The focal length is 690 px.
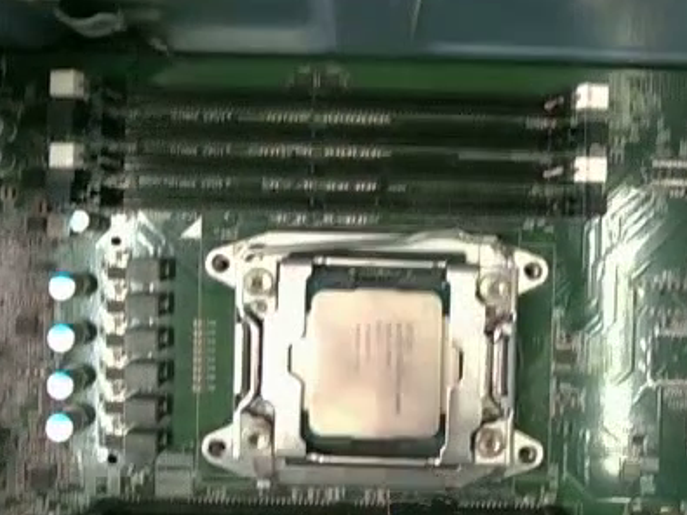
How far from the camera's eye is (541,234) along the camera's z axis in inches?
8.13

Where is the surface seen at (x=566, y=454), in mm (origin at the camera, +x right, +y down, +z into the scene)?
(68, 60, 206)

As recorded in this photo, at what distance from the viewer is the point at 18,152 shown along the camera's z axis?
213 millimetres

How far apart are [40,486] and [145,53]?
0.134 meters

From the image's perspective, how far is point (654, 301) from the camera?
0.205m

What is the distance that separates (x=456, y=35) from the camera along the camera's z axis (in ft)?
0.629

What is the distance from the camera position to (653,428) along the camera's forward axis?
20.5cm

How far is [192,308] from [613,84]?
0.475 ft

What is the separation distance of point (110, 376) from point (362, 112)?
0.359 ft

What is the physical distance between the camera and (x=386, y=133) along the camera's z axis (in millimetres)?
207

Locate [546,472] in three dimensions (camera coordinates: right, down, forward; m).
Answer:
(0.062, 0.066, 0.207)

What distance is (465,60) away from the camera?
20.5 centimetres

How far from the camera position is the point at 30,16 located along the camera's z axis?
0.188 metres

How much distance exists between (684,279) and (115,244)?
0.567 ft

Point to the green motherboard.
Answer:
(668, 289)
